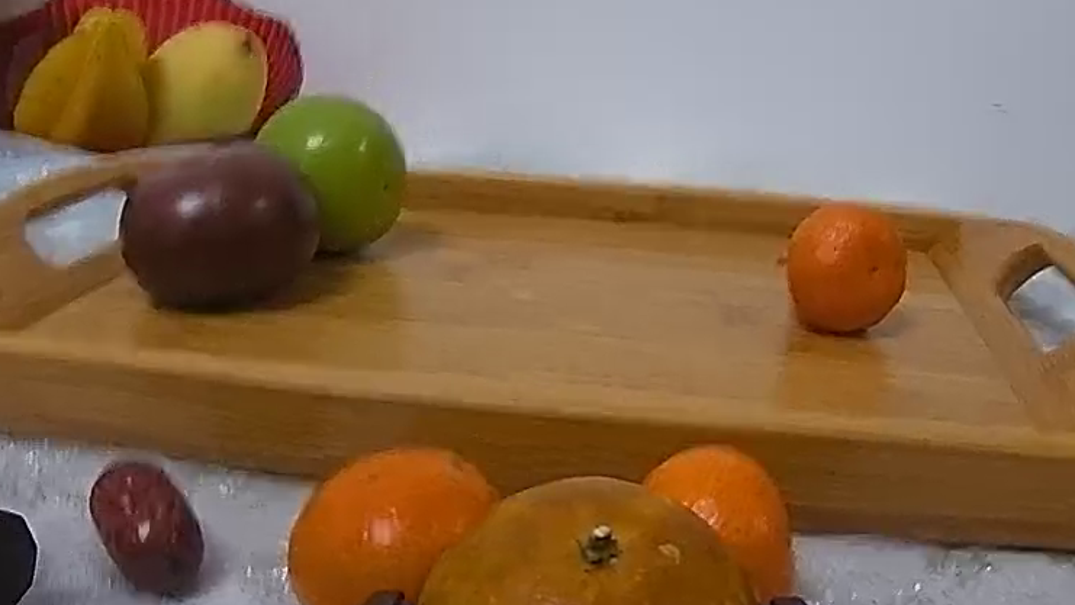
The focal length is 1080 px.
Q: Which way does the small tangerine at 847,267 slide in the picture if it's pulled toward the dark plum, left or right?
a: left
b: right
A: a
Q: A vertical partition drawn in the image halfway between the small tangerine at 847,267 and the green apple splits the picture in two. Which part holds the small tangerine at 847,267: left or right?
a: left
b: right
A: b
Q: To keep the green apple in view, which half of the photo should you cover, the left or right?
a: left
b: right
A: b
